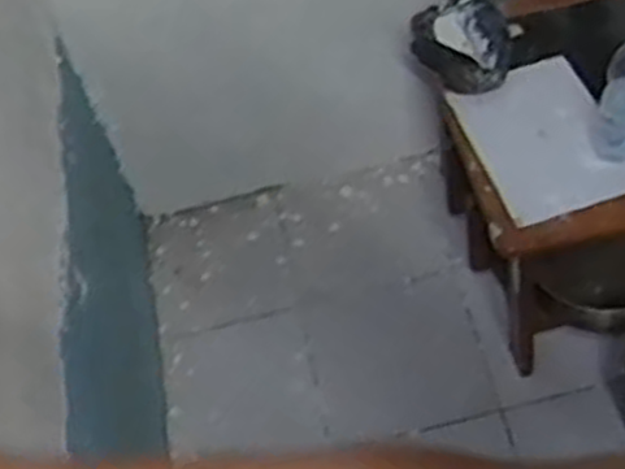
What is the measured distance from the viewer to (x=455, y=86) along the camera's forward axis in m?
1.483

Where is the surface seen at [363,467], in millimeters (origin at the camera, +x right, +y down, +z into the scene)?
(21, 94, 410)

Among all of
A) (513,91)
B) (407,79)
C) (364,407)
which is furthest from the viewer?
(407,79)

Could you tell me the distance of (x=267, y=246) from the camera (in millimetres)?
1809

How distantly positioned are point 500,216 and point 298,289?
1.682ft

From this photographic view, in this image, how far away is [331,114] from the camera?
192.7cm

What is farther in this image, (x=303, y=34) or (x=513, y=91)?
(x=303, y=34)

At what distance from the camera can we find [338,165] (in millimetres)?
2014

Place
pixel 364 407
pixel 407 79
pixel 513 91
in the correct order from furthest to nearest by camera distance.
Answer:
pixel 407 79 > pixel 364 407 > pixel 513 91

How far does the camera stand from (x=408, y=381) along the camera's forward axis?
1.701 metres

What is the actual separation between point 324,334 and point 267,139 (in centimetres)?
43.4

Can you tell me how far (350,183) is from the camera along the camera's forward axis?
187.1 cm

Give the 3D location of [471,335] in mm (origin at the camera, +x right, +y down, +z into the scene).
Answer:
(270, 172, 1708)

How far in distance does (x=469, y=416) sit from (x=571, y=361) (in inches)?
7.53

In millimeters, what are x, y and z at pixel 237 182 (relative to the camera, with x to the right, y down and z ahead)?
(-150, -104, 2015)

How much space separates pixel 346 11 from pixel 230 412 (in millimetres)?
713

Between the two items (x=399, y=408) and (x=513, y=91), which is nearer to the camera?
(x=513, y=91)

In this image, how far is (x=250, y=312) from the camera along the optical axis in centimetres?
175.4

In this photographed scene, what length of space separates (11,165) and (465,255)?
2.890 ft

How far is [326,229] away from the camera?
1.817 meters

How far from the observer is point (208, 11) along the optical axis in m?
1.770

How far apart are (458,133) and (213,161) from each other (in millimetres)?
663

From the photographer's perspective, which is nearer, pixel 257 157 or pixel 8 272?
pixel 8 272
